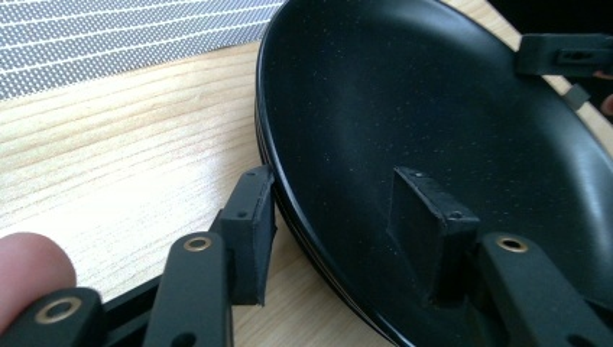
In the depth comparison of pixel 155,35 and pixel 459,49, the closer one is pixel 155,35.
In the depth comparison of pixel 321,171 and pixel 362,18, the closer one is pixel 321,171.
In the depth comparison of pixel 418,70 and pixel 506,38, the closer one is pixel 418,70.
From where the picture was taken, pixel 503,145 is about 0.20 m away.
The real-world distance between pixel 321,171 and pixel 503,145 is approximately 0.14 m.
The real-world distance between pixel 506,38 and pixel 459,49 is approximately 0.19 m.
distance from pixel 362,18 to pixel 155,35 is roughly 0.12 m
